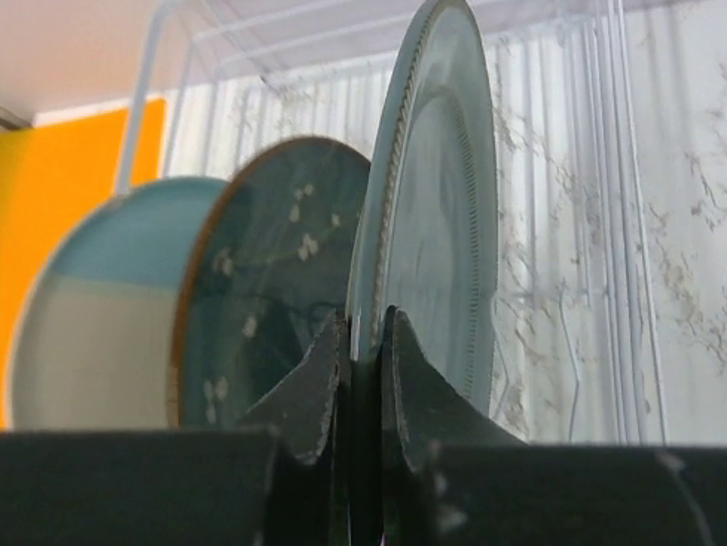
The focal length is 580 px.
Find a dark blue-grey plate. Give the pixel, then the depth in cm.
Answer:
(265, 265), 24.8 cm

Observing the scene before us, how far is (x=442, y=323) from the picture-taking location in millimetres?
230

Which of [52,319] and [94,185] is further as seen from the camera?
[94,185]

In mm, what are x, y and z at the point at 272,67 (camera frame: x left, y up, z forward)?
(78, 178, 500)

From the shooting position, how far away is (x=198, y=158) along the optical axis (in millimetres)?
513

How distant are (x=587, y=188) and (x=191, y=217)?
244mm

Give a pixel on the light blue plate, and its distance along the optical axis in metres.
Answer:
(101, 325), 0.273 metres

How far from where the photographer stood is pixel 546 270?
366 millimetres

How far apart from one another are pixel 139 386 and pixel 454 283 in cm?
16.2

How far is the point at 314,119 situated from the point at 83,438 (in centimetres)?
46.0

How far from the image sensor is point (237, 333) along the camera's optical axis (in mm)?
229

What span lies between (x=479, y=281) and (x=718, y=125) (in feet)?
0.686

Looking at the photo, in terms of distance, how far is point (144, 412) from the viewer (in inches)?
11.42

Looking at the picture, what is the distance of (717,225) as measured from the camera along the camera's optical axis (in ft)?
1.092

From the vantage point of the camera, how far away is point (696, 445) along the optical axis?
34 millimetres

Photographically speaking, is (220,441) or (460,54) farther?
(460,54)

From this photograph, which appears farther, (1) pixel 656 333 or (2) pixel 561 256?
(2) pixel 561 256

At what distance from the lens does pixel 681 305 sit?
329 millimetres

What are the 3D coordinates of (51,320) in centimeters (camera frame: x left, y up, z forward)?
(13.4, -2.0, 25.4)
